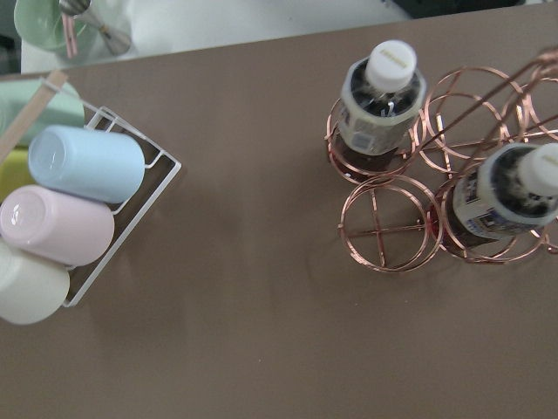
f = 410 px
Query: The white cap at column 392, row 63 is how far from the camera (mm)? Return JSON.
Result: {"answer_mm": 308}
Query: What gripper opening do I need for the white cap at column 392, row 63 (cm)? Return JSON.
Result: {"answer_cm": 3.5}
